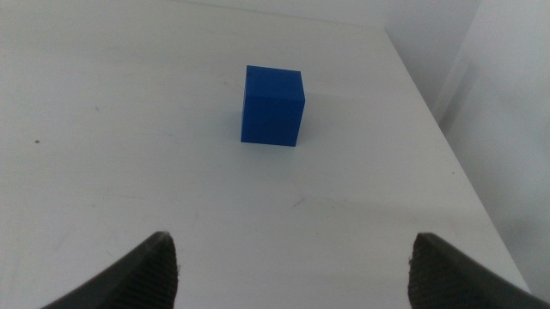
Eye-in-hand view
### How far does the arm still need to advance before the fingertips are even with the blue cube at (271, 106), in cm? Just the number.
22.7

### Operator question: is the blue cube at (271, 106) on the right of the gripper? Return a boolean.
false

